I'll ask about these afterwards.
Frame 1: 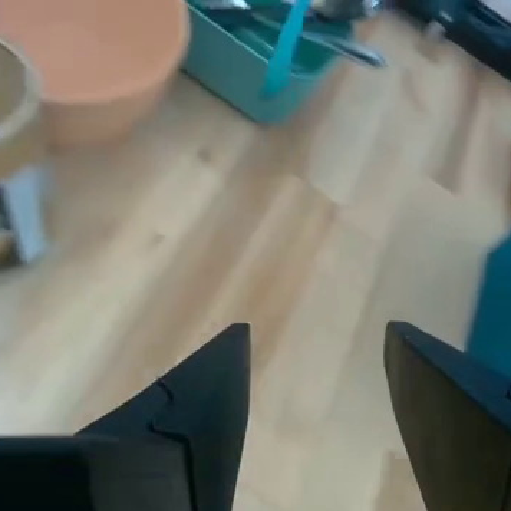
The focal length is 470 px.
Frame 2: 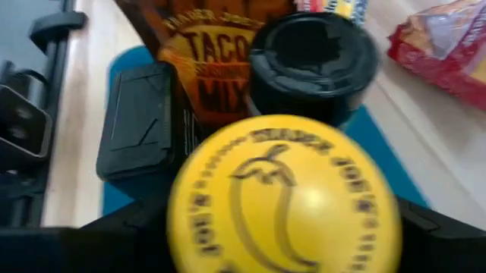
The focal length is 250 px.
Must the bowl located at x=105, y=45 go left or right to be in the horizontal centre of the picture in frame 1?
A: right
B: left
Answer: A
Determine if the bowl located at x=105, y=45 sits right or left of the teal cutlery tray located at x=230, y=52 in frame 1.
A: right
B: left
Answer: B
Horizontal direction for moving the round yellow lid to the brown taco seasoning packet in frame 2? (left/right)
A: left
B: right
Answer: A
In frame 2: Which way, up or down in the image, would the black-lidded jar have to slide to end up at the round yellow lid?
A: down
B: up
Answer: A
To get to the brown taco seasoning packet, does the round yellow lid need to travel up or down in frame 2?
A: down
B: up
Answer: B
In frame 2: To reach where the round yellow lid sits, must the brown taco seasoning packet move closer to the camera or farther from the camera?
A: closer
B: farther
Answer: A
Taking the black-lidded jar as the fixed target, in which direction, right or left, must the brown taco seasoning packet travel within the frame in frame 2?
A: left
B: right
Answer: B
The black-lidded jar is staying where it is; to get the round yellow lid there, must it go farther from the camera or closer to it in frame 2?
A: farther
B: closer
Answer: A
